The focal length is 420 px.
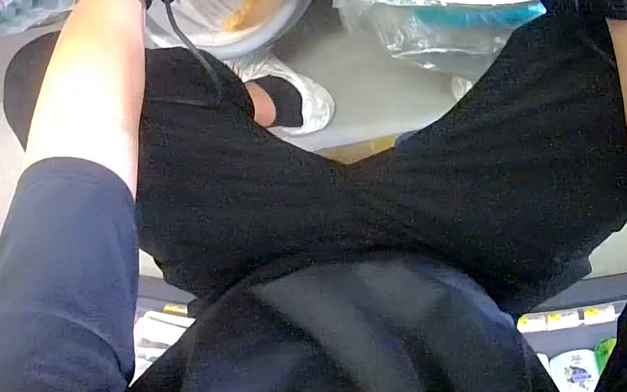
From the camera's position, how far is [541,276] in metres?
0.388

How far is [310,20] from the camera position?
716mm

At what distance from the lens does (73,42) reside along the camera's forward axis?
0.283m

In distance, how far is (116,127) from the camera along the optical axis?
0.284 m

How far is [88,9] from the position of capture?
0.301 metres
